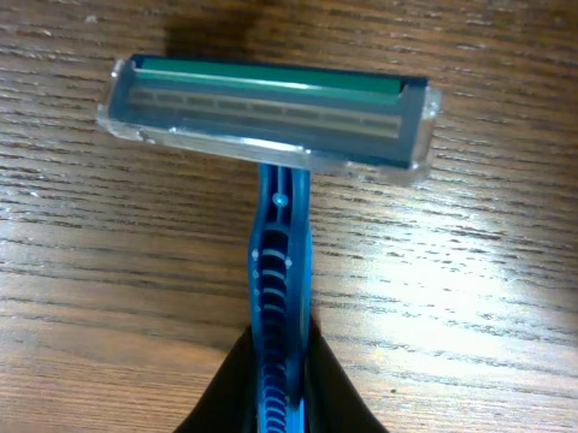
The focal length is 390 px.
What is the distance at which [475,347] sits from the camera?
0.320ft

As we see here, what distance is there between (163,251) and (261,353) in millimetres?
30

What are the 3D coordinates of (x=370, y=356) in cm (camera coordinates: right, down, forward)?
(2.1, 3.6, 9.9)

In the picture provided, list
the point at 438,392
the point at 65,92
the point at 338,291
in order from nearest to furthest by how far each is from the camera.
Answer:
1. the point at 65,92
2. the point at 338,291
3. the point at 438,392

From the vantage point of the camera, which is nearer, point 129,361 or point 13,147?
point 13,147

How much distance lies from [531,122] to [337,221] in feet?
0.12

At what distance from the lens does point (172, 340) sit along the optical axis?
95 mm

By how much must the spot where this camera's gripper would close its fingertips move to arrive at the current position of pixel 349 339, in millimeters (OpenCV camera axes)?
(17, -4, 0)

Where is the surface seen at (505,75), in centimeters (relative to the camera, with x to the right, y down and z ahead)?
(3.5, -2.3, 6.3)

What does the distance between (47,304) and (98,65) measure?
5.7 cm

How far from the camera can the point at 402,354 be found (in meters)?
0.10

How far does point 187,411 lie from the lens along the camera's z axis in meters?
0.11

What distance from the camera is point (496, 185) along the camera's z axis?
7.4 centimetres

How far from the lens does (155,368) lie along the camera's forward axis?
0.328 feet

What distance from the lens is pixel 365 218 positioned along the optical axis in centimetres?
7.7

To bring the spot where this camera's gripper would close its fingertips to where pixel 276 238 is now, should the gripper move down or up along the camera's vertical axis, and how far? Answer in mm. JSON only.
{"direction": "up", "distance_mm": 30}

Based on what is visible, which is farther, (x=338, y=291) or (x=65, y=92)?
(x=338, y=291)

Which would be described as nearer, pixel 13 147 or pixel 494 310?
pixel 13 147

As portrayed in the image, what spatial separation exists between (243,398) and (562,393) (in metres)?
0.10

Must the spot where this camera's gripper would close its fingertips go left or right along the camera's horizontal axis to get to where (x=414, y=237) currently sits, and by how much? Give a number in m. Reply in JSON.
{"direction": "right", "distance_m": 0.028}

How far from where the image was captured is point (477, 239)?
0.263ft

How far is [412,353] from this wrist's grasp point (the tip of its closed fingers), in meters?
0.03

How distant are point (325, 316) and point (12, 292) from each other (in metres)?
0.07

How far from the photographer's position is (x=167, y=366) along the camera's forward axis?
0.10m

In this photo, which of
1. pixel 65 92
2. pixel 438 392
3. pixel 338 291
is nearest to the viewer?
pixel 65 92

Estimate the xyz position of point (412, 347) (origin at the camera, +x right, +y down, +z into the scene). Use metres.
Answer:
(0.031, 0.033, 0.097)
